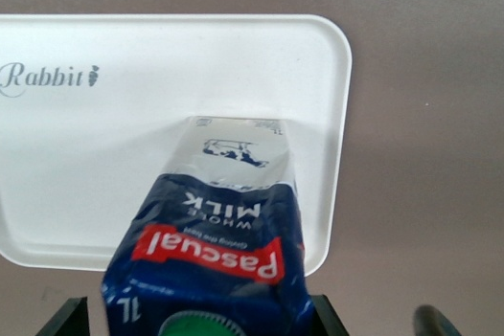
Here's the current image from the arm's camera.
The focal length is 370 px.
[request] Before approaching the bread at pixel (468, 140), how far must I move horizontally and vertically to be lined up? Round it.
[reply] I don't see the bread anywhere in the frame.
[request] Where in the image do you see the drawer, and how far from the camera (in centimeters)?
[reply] I'd need a view that shows the drawer, and this one doesn't.
